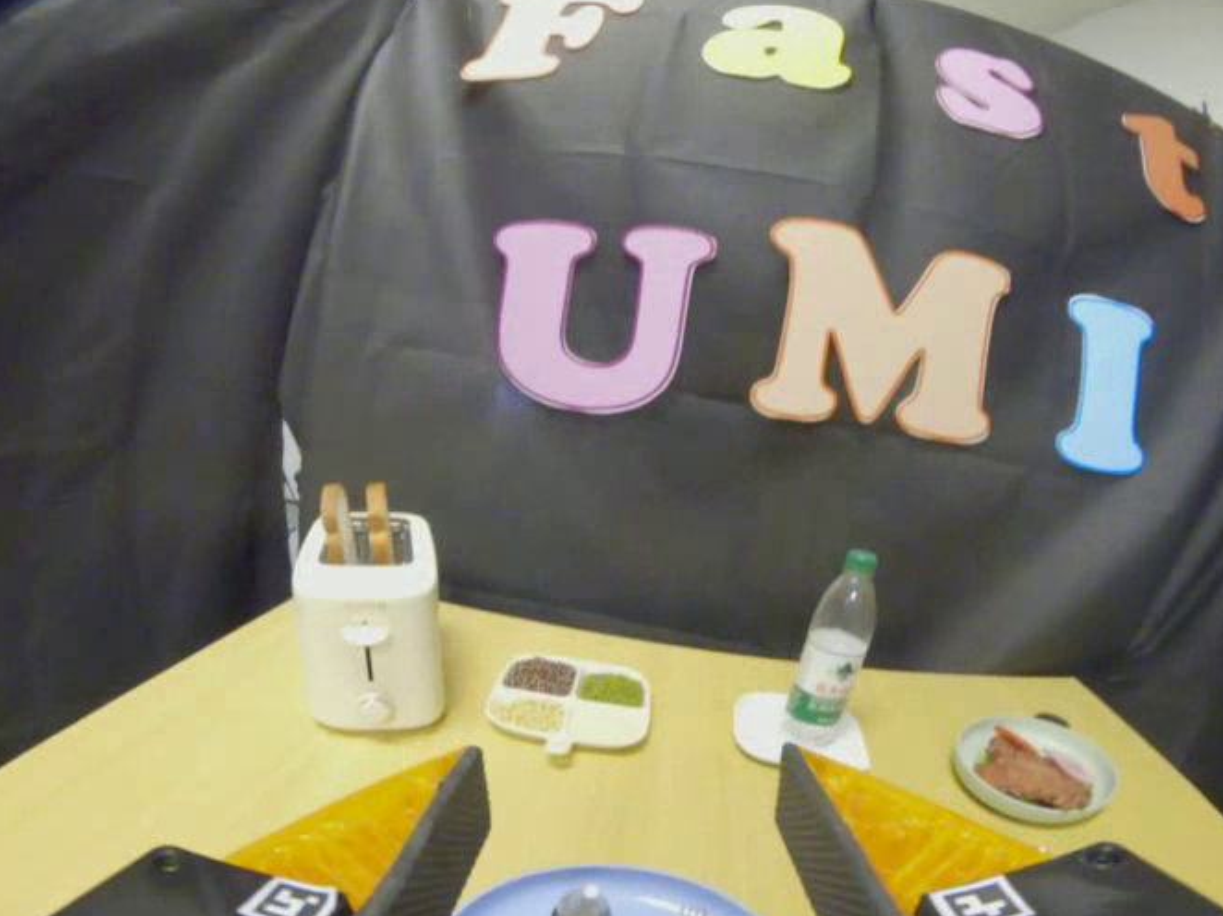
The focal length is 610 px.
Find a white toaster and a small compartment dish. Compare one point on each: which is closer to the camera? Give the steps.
White toaster: at (364, 602), depth ≈ 41.5 cm
Small compartment dish: at (569, 700), depth ≈ 55.2 cm
Depths: 41.5 < 55.2
Closer: white toaster
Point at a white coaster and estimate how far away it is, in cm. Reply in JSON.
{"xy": [765, 728], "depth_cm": 56.5}
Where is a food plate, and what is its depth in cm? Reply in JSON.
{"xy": [1070, 747], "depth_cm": 51.1}
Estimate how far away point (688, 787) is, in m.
0.468
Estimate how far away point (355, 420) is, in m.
0.821
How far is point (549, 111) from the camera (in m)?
0.665
